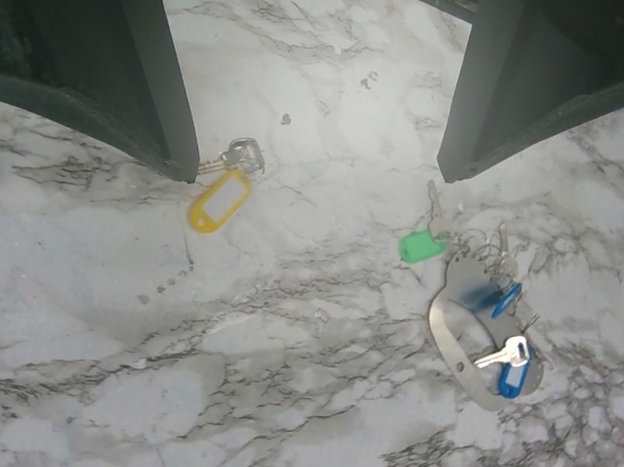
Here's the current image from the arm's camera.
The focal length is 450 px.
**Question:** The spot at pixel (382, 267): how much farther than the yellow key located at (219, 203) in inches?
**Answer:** 2.3

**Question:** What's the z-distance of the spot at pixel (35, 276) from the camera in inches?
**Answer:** 9.4

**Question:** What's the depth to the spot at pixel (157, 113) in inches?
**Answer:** 4.2

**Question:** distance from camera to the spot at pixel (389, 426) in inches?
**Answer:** 13.1

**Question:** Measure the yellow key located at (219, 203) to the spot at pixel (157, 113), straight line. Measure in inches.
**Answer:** 7.1

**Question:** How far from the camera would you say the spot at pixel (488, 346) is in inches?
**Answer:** 15.2

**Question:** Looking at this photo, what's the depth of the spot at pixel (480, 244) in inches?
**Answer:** 15.4

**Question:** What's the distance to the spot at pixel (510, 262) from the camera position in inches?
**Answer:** 16.0

